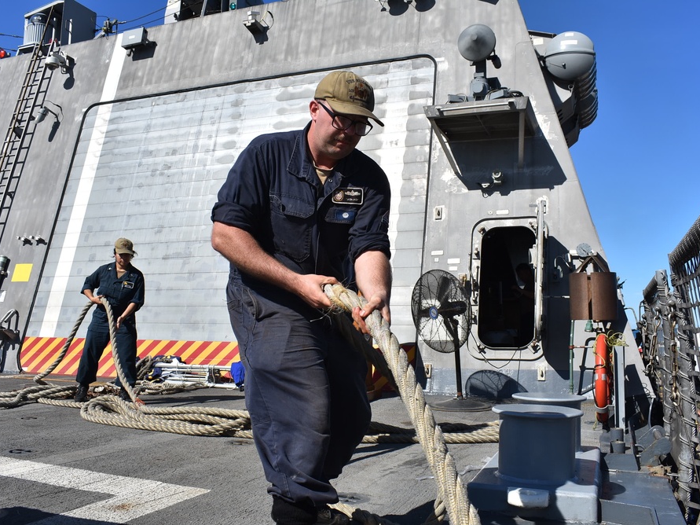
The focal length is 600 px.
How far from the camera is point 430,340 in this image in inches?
257

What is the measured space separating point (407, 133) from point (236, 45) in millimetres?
3646

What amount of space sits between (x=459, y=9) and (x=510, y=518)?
7.86 metres

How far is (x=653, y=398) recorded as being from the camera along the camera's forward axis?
628cm

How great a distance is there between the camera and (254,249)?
2063mm

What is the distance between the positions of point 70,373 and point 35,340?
100cm

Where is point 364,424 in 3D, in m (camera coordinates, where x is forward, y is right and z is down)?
(2.25, 0.05, 0.61)

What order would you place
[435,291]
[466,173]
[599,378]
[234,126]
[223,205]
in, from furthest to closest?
[234,126] > [466,173] > [435,291] > [599,378] > [223,205]

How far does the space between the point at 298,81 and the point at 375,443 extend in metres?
6.52

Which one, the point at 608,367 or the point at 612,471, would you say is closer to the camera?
the point at 612,471

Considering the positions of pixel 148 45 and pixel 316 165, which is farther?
pixel 148 45

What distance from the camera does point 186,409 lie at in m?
4.89

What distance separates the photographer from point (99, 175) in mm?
10403

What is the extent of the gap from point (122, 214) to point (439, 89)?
5485mm

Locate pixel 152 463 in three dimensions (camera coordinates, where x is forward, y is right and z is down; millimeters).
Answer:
(3613, -1190, 1206)

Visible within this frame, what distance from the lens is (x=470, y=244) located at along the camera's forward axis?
756cm

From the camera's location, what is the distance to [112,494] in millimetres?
2883

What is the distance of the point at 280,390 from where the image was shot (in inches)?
80.1

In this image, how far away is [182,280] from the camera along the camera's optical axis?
912 centimetres

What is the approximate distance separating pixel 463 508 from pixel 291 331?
0.81 m

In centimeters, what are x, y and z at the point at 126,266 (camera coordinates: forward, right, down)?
(641, -239, 5)

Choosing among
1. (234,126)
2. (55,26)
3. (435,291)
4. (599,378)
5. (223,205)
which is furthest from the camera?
(55,26)

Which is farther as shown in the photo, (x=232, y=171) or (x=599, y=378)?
(x=599, y=378)
